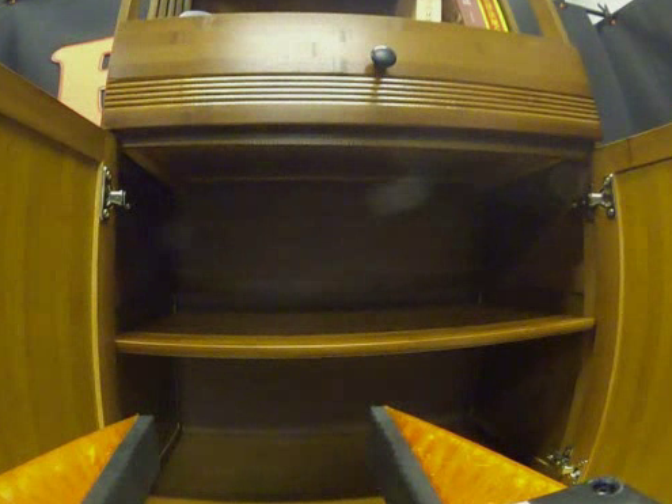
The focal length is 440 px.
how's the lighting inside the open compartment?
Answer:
It's quite dark in there, especially toward the back.
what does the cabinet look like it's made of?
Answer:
brown wood or wood veneer
How far is the shoe cabinet at (x=353, y=94) from where the picture was taken?
Answer:
~0.406 m
Tell me how far it is between the point at (x=163, y=116) and the shoe cabinet at (x=353, y=94).
Answer:
~0.190 m
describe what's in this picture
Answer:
An open brown cabinet with an empty shelf inside, a drawer with a dark round knob above it, and orange and black gripper fingers at the bottom of the frame.
